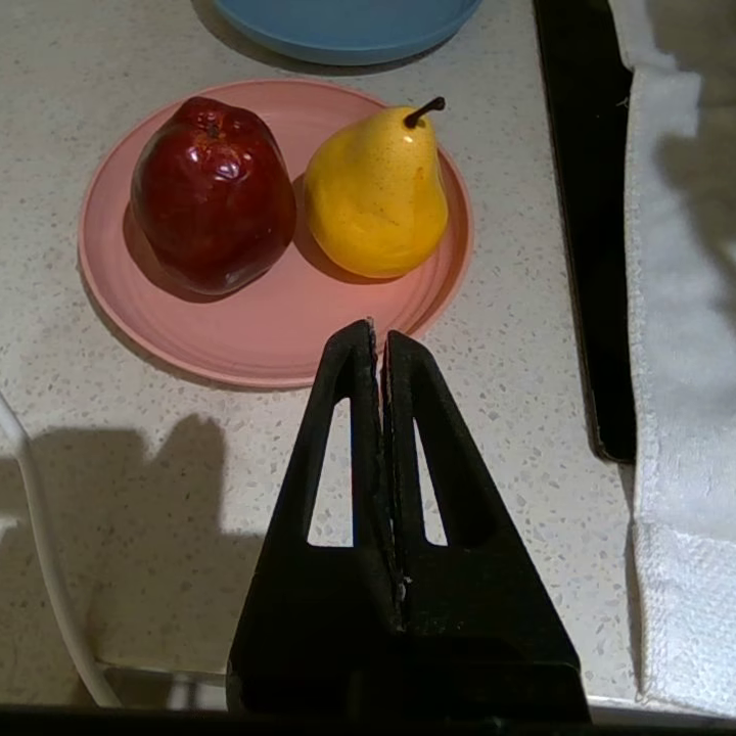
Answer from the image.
Operator: Would pushing the red apple @ (211, 182) to the right, as seen from the camera, move it toward the yellow pear @ (374, 195)?
Robot: yes
Operator: If a divider is placed between the yellow pear @ (374, 195) and the red apple @ (211, 182), on which side of it in the image does the yellow pear @ (374, 195) end up, right or left?
Robot: right
